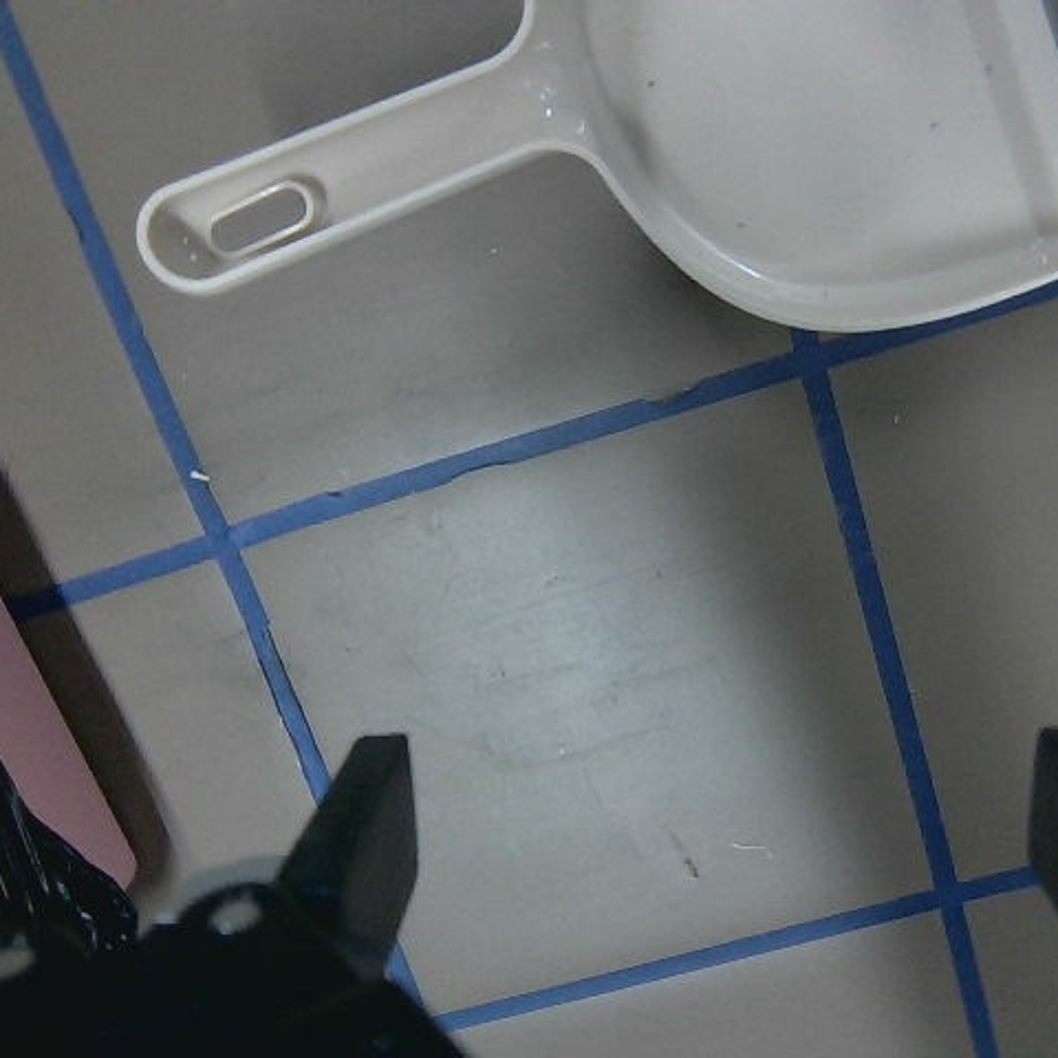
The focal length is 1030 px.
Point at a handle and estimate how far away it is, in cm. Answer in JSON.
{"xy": [254, 214], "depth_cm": 36.6}
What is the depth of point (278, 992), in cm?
8.9
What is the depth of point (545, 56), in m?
0.343
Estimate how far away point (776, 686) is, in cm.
41.9
